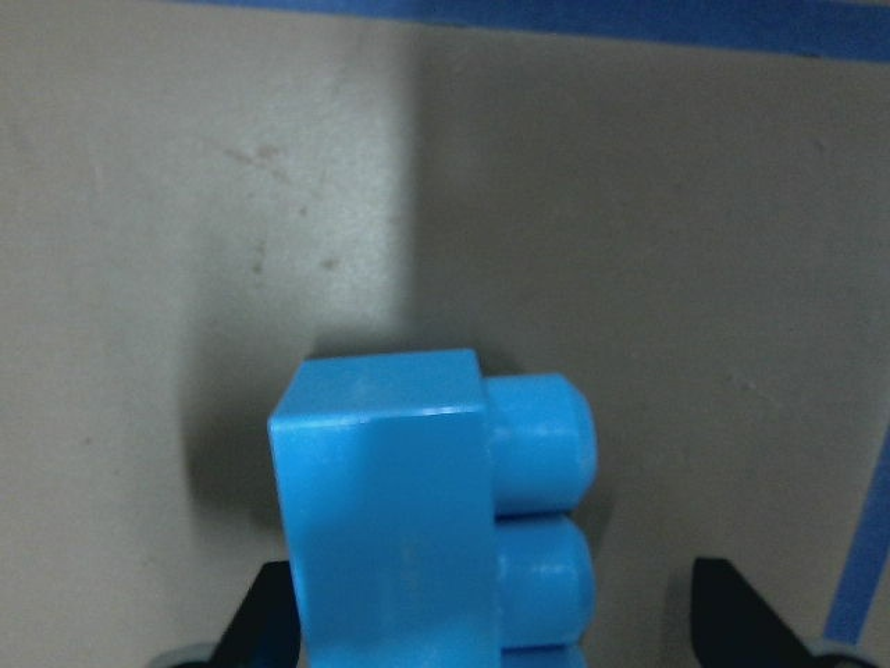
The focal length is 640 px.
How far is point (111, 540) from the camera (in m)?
0.15
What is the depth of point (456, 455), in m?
0.11
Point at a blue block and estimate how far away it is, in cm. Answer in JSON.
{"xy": [412, 458], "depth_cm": 10.8}
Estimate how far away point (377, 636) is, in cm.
11.8
